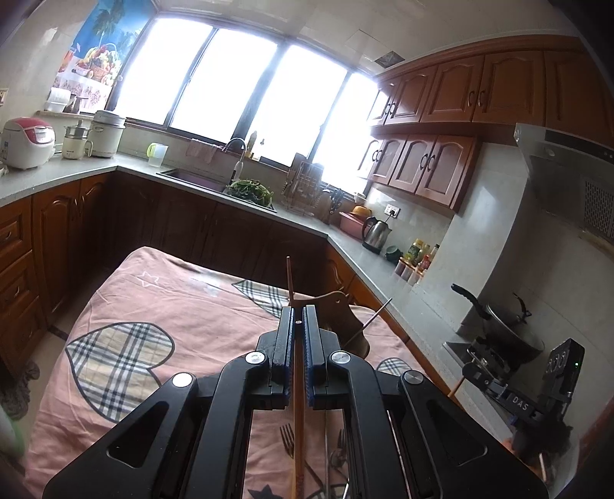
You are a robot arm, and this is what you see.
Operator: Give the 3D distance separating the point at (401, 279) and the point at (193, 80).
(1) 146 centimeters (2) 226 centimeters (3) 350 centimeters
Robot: 2
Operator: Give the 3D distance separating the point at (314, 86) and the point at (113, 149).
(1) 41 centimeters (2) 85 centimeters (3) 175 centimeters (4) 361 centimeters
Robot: 3
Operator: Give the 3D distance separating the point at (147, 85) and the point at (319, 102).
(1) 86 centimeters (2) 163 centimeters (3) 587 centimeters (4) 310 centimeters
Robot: 2
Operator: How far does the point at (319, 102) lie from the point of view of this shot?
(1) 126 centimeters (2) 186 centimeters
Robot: 2
